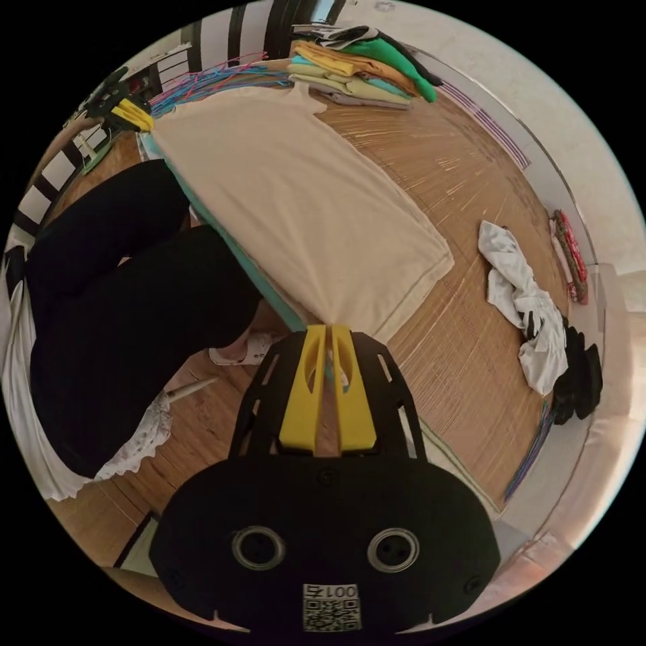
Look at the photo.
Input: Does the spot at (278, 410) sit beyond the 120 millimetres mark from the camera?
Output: nope
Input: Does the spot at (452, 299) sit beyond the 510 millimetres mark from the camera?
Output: nope
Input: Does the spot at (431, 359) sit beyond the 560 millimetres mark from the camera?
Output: nope
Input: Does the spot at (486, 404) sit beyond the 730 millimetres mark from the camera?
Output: nope
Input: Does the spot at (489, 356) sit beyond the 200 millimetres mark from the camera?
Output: yep
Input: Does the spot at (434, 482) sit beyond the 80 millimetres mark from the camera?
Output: nope
